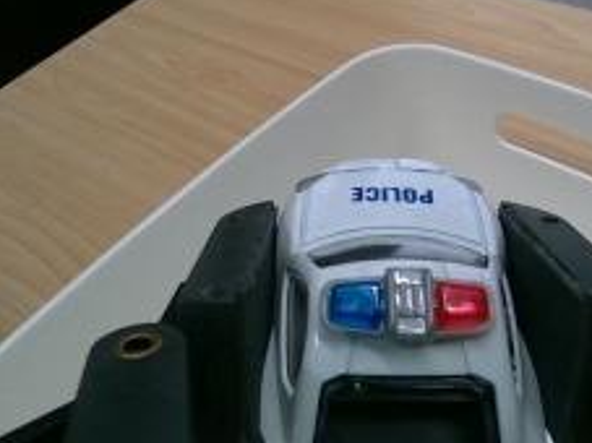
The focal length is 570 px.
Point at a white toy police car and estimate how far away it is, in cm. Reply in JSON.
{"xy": [402, 423], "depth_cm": 7.6}
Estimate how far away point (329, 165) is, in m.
0.28
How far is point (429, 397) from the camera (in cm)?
7.6
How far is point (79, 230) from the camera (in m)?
0.34
